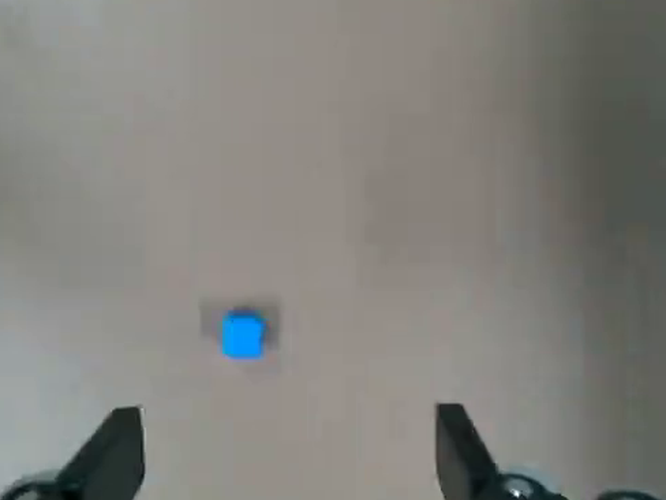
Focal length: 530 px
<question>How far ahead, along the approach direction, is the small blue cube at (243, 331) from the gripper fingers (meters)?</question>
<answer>0.146 m.</answer>
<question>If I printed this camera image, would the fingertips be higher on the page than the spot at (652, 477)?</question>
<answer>Yes.</answer>
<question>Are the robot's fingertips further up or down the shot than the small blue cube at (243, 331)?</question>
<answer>Down.</answer>
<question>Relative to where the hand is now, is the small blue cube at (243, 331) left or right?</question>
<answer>Left.</answer>
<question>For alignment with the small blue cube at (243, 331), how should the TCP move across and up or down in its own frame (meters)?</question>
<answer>Left by 0.037 m; down by 0.023 m.</answer>
